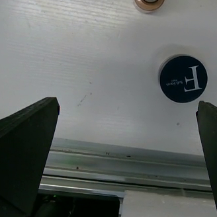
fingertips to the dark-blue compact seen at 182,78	8 inches
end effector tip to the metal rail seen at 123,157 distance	10 inches
